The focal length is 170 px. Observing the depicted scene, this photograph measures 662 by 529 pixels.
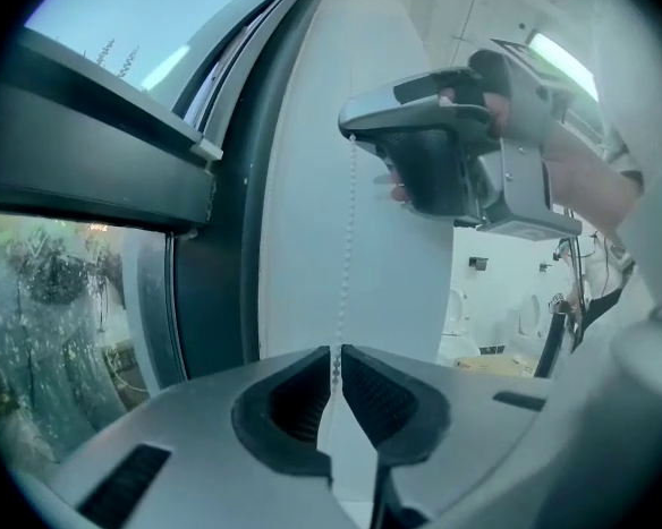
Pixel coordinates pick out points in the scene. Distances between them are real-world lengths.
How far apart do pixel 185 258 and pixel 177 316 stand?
0.088 m

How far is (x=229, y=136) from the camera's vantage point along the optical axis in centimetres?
17.1

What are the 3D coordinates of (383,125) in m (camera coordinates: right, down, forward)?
(0.036, -0.096, 0.095)

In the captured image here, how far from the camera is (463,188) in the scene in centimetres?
10.2

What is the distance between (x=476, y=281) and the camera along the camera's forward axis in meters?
1.396

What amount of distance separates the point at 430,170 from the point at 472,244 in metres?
1.851

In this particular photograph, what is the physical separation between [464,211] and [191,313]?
0.316 m

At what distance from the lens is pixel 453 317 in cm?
119.2

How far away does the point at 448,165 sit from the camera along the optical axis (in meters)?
0.101

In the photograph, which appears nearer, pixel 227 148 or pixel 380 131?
pixel 380 131

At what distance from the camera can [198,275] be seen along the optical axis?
0.183 metres

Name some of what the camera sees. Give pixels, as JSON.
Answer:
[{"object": "chain", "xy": [348, 239]}]

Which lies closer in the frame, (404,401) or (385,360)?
(404,401)

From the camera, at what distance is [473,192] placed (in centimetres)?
10.2

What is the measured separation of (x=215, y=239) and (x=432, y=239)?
25.3cm

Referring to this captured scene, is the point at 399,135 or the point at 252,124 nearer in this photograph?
the point at 399,135

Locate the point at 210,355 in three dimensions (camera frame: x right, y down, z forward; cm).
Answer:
(-16.0, 12.0, 18.4)

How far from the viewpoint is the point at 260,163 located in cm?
17.6
